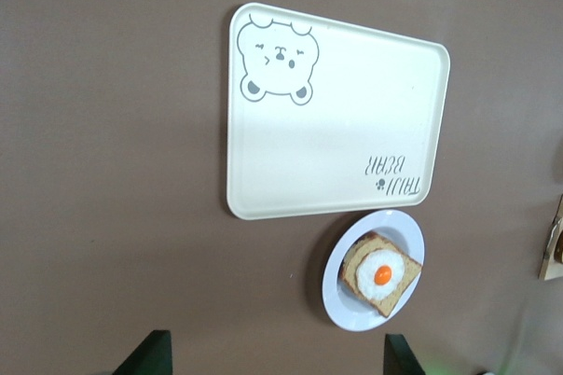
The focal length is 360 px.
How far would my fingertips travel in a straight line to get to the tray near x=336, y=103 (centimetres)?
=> 42.4
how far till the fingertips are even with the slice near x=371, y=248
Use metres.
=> 0.425
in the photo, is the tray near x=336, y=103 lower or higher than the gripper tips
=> higher
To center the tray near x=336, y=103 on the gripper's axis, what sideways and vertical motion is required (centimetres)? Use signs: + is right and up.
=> (6.1, 19.1)
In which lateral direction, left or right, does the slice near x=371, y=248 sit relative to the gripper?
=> right
